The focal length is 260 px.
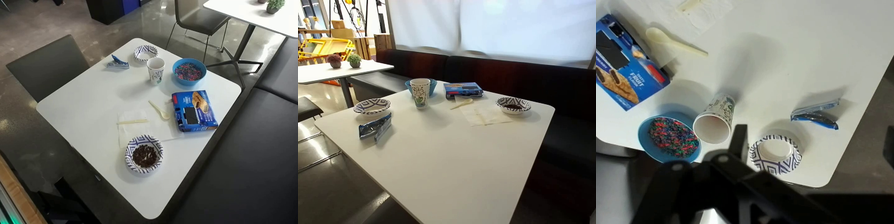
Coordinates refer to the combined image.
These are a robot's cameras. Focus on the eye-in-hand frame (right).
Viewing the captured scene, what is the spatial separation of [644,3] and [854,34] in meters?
0.473

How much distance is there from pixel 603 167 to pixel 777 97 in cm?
106.0

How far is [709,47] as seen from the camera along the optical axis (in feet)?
2.037

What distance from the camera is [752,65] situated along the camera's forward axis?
628 mm

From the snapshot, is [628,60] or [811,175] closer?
[628,60]

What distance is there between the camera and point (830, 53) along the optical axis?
0.578 m

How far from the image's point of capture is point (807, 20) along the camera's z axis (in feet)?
1.792

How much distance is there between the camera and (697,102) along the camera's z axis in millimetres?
717

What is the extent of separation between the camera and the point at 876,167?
67.97 inches

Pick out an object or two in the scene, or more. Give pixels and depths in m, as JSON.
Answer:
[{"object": "blue bowl", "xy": [644, 134], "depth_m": 0.742}, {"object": "paper cup", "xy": [721, 107], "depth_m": 0.618}, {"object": "white table", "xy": [821, 51], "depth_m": 0.578}]

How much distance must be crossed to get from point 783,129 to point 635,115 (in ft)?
1.423

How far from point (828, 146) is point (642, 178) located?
3.641 ft

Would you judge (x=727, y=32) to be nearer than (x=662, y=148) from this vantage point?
Yes

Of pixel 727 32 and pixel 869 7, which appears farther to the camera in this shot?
pixel 727 32

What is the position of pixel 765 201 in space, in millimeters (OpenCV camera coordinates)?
(7, 29, 83)

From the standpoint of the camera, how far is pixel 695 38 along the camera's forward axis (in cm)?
61.4

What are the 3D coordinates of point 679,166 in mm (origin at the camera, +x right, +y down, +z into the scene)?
(-27, 23, 110)

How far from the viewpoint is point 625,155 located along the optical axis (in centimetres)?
130.0
